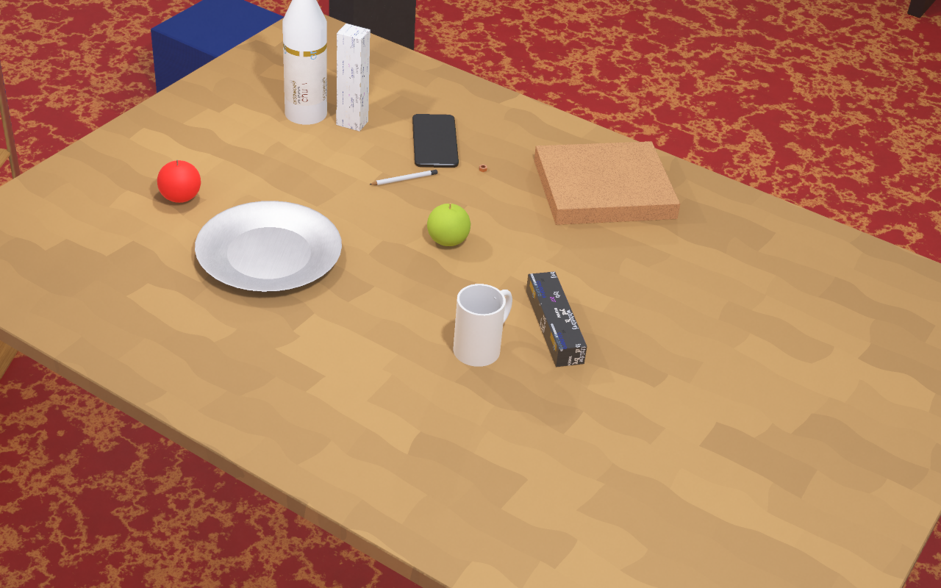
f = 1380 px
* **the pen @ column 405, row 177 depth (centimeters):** 236
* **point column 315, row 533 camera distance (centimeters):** 273
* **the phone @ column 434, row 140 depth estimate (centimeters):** 245
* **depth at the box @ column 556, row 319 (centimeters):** 206
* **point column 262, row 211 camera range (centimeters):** 225
